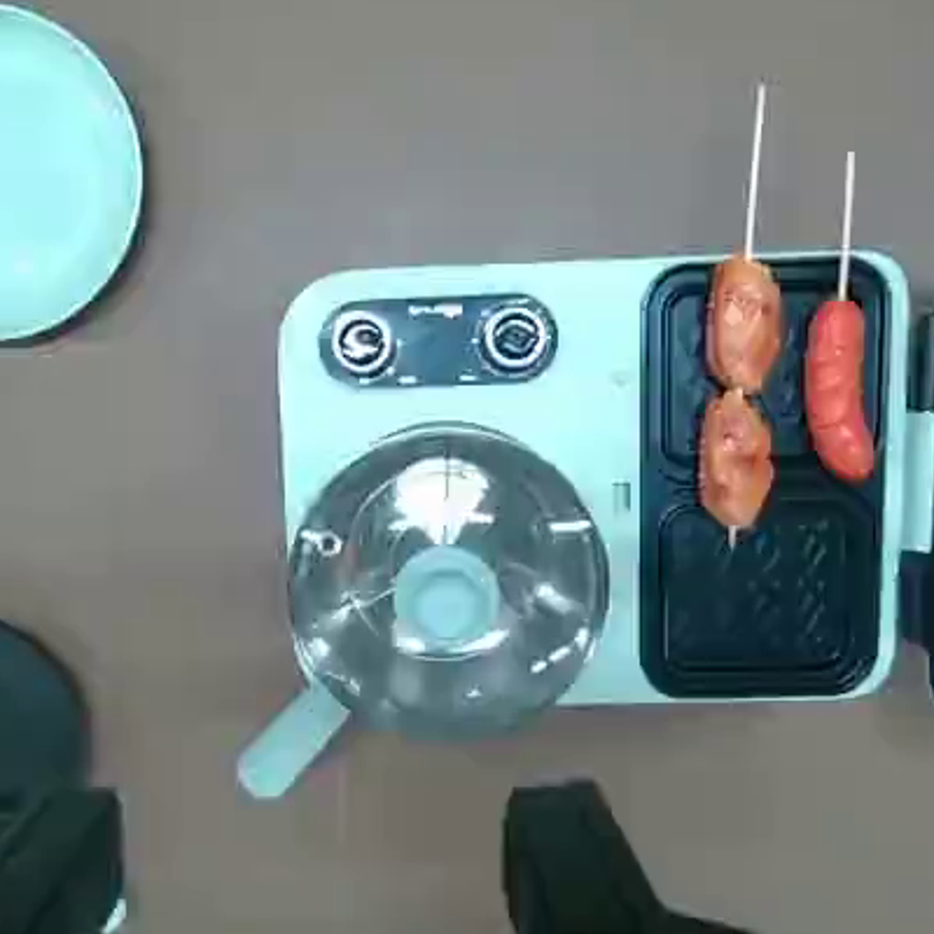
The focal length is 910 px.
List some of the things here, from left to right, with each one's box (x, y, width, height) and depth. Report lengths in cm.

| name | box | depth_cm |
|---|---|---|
| glass pot lid | [290, 423, 319, 313] | 42.2 |
| meat skewer | [705, 84, 77, 311] | 48.9 |
| meat skewer | [806, 152, 70, 331] | 49.5 |

